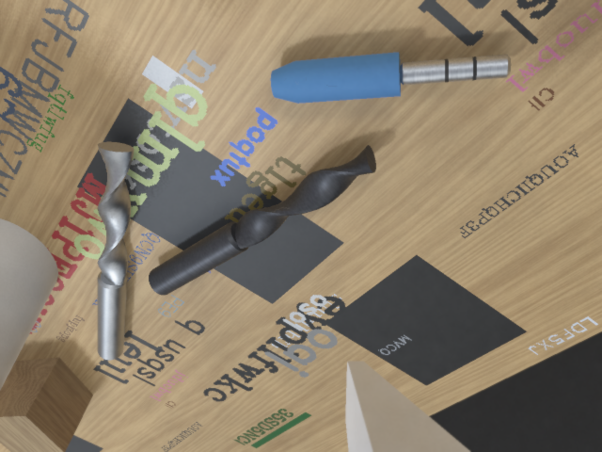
Operator: Compare the depth of the cube @ [40, 406] and the plug @ [375, 75]. Which is farther?
Robot: Looks like the cube.
Operator: Relative to the camera, is the spot at pixel [238, 1] farther off than the spot at pixel [16, 157]? Write 1 for yes and 0 for no.
Robot: 0
Operator: I need to know which is nearer the camera, the spot at pixel [61, 80] or the spot at pixel [382, 337].
Robot: the spot at pixel [61, 80]
Operator: Need the closer of the spot at pixel [138, 9] and the spot at pixel [6, 278] to the camera.
Robot: I'd say the spot at pixel [138, 9].
Operator: Give the depth of the spot at pixel [93, 130] relative to the camera.
Robot: The depth is 19.8 cm.
Operator: Find the distance between the plug @ [375, 75] and the cube @ [40, 406].
Robot: ~23.9 cm
